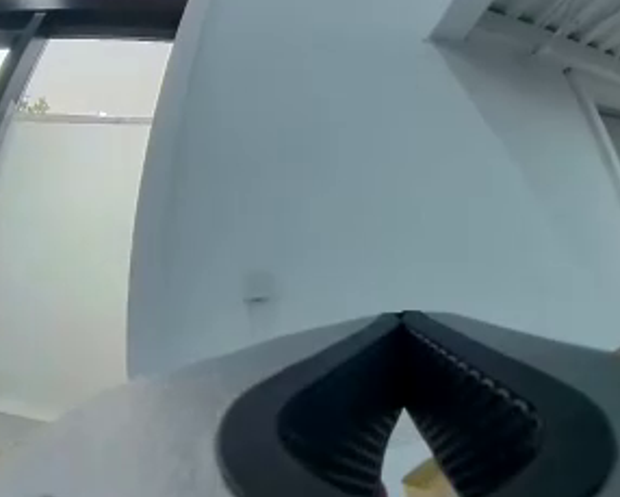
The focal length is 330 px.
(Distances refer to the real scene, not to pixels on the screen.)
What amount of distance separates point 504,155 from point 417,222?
59.4cm

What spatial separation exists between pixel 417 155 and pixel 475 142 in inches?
12.75

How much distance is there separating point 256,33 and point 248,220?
81.4 cm

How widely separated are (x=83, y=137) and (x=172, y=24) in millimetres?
743

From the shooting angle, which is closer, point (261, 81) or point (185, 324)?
point (185, 324)

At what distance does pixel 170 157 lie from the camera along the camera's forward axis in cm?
104.7

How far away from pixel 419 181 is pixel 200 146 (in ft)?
2.626

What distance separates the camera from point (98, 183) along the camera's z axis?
135.1 centimetres

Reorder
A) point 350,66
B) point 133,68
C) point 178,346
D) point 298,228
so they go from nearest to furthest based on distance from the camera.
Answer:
point 178,346 < point 298,228 < point 350,66 < point 133,68

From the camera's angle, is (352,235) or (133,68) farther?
(133,68)

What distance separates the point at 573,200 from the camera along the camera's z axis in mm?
1282

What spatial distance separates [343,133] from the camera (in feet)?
3.845

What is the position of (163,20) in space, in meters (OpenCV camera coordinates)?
(-0.854, -1.143, 1.473)

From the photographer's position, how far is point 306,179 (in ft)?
3.663

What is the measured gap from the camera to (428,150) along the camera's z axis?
3.977ft

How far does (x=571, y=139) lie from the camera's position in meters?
1.374

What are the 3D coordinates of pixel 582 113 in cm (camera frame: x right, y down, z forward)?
(165.5, -74.6, 144.8)

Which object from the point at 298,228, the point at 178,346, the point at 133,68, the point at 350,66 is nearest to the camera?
the point at 178,346

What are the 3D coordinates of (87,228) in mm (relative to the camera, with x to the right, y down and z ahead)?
(-918, -36, 1310)

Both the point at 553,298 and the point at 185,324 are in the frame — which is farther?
the point at 553,298

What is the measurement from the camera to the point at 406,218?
1.139m

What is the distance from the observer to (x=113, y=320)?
1259 millimetres

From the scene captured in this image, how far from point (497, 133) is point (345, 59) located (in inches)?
31.35
